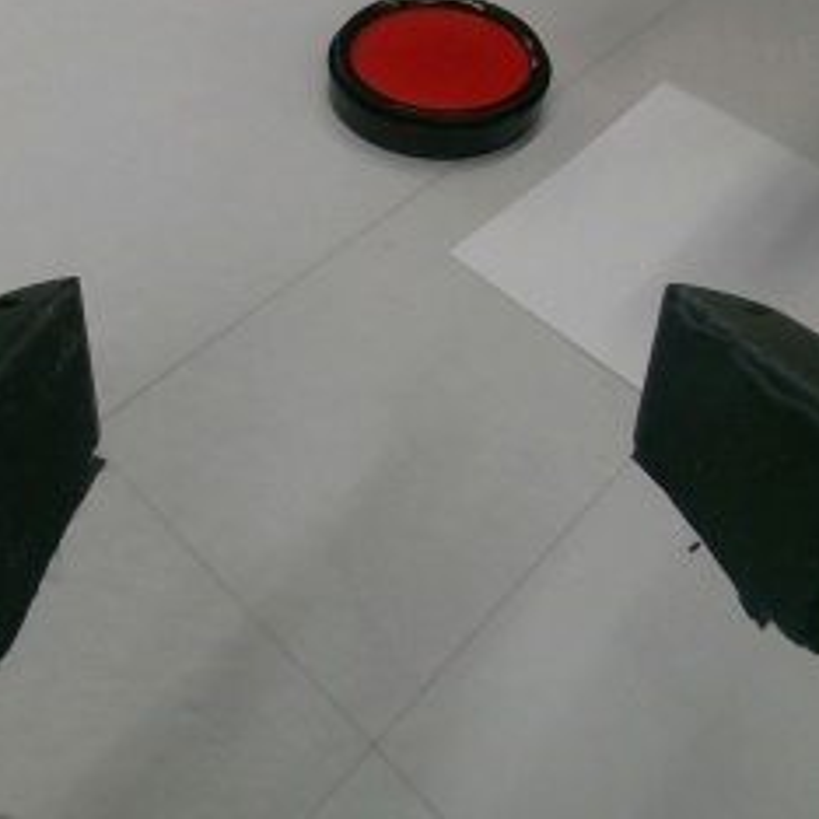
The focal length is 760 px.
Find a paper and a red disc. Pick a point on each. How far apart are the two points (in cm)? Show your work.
Paper: at (687, 201), depth ≈ 21.8 cm
Red disc: at (439, 57), depth ≈ 23.5 cm
Difference in the image plane ≈ 8.5 cm
Depth difference = 23.5 − 21.8 = 1.7 cm
Straight-line distance = √(difference in the image plane² + depth difference²) = √(8.5² + 1.7²) = 8.7 cm
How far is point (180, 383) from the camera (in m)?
0.184
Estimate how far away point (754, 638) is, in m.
0.151
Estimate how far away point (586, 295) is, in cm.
20.0
